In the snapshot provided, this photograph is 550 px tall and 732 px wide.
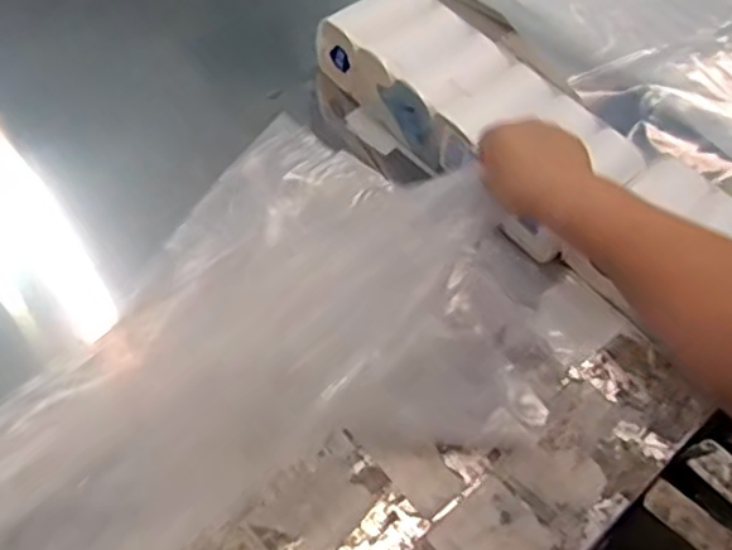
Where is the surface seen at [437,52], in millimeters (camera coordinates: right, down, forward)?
(79, -246, 835)

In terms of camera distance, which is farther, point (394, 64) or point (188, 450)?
point (394, 64)

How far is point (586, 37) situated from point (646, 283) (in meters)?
0.560

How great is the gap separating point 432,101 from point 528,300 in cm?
22.7

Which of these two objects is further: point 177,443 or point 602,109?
point 602,109

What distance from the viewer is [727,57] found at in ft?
3.093

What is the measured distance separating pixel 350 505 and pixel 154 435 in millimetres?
171

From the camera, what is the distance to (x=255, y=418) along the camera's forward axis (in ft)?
2.251

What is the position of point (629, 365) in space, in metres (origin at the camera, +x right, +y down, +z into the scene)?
(0.250, 0.083, 0.756)

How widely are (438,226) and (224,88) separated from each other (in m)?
0.390

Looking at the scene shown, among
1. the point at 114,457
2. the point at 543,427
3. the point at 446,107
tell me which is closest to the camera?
the point at 114,457

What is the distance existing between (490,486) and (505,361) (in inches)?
4.49

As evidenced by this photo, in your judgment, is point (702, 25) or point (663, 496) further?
point (702, 25)

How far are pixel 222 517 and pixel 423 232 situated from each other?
32.5cm

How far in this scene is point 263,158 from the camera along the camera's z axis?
2.736 feet

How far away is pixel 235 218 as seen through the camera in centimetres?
75.6

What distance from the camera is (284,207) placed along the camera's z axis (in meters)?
0.790

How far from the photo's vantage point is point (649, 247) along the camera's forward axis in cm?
49.4

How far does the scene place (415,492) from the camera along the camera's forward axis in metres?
0.686

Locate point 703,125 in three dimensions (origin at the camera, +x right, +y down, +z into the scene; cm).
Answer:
(39.7, -17.6, 89.5)

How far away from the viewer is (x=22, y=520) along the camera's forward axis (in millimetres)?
621

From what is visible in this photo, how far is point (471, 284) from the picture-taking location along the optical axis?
799 millimetres

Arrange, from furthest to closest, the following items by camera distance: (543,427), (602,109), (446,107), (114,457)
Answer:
1. (602,109)
2. (446,107)
3. (543,427)
4. (114,457)
